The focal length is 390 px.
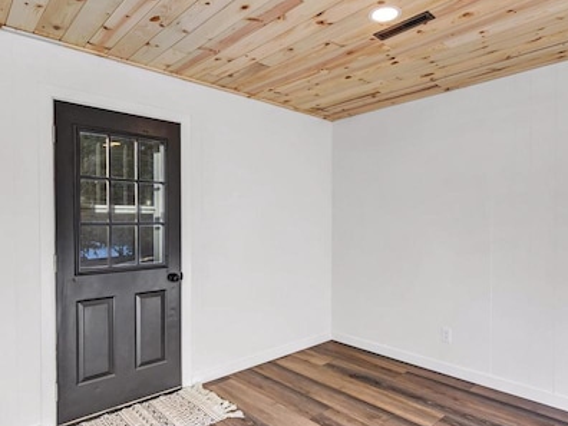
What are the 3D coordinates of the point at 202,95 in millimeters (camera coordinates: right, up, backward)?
(-639, 943, -3248)

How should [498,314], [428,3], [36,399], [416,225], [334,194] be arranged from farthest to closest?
[334,194] → [416,225] → [498,314] → [36,399] → [428,3]

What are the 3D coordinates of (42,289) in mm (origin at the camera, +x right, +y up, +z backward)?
(-1466, -470, -2491)

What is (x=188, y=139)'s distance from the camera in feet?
10.3

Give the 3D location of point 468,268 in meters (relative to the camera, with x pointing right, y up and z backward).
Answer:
(1.52, -0.46, -3.11)

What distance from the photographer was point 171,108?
10.0 ft

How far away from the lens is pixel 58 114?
2579 millimetres

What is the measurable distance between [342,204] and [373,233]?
0.52 m

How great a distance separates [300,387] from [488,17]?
279 cm

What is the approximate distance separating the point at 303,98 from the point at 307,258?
1.59 metres

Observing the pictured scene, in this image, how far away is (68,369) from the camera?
101 inches

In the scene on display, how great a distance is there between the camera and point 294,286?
3908mm

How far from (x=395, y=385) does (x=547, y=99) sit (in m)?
2.43

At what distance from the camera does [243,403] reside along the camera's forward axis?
2.81 metres

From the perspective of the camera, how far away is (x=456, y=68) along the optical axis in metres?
2.77

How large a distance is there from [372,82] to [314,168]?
1.24 meters

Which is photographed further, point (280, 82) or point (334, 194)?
point (334, 194)

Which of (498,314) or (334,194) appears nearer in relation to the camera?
(498,314)

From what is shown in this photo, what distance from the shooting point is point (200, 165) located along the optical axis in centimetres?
320

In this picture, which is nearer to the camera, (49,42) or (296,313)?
(49,42)

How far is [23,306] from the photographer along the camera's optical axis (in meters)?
2.43

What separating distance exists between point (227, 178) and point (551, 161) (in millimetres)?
2479

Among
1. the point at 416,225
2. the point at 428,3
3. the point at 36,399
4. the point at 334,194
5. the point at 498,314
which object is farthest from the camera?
the point at 334,194
